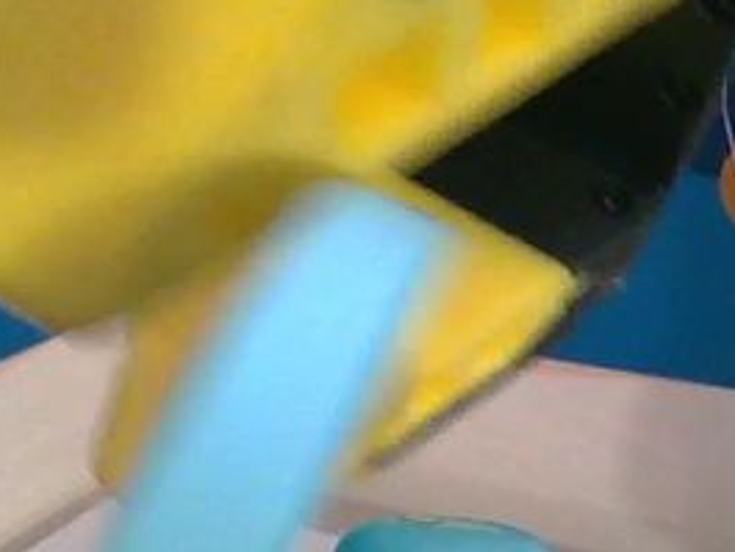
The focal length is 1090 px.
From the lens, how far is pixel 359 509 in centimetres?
84.7

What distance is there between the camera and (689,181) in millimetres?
654

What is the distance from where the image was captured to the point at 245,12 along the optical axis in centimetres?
6.6

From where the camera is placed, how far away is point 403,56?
74 mm

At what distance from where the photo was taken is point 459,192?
5.80 inches

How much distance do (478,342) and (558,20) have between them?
5.9 cm

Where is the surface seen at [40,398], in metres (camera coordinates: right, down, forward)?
(-0.234, 0.089, 0.804)

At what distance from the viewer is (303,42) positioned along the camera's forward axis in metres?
0.065

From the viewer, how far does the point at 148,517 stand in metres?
0.058

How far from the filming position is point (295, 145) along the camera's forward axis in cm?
7.1

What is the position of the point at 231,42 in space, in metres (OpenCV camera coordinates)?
(-0.008, -0.014, 0.067)

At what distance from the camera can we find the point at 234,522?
0.191ft

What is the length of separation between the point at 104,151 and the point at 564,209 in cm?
8.9

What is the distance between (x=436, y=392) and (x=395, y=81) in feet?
0.221

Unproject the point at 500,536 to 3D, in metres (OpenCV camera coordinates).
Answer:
(0.012, 0.023, 0.095)

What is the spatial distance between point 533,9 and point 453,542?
4.5 cm
